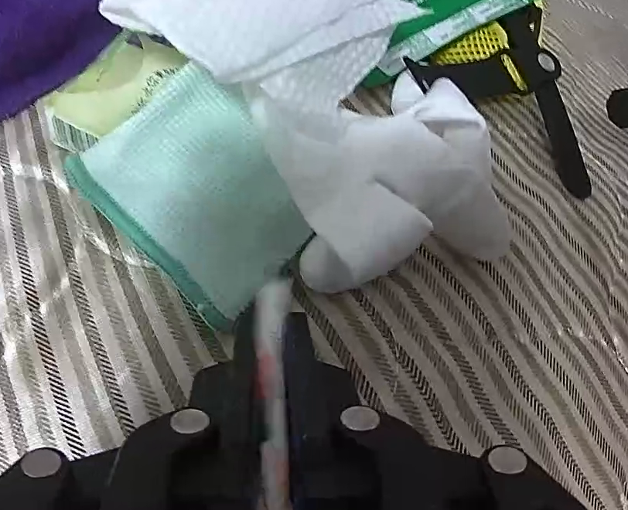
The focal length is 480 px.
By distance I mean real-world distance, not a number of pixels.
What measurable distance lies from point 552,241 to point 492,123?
0.07 m

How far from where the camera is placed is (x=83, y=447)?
0.11 meters

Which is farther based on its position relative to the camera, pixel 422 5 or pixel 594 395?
pixel 422 5

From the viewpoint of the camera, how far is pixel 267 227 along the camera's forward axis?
5.36 inches

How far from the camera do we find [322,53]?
12.9cm

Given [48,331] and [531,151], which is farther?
[531,151]

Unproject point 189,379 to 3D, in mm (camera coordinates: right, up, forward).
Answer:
(-35, -36, 130)

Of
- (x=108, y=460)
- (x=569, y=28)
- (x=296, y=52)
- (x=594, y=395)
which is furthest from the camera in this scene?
(x=569, y=28)

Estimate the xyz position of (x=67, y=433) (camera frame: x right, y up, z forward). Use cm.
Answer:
(-6.8, -5.2, 11.5)

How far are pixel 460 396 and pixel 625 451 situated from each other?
77mm

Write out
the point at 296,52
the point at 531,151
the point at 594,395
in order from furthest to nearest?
the point at 531,151 > the point at 594,395 > the point at 296,52

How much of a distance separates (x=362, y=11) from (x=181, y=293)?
0.11m

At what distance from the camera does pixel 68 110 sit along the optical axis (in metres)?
0.14

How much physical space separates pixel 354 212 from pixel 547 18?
0.925 feet

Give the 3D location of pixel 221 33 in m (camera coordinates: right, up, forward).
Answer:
(-0.023, 0.057, 0.110)

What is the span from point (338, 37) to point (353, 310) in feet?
0.28

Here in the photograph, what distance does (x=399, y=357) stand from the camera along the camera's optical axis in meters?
0.14

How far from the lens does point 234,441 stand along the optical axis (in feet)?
0.24

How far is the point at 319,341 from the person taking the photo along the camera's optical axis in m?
0.14

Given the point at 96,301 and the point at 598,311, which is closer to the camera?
the point at 96,301

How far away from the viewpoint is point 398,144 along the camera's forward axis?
0.436 feet

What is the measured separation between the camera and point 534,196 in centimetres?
19.0

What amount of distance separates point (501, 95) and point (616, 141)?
0.09m
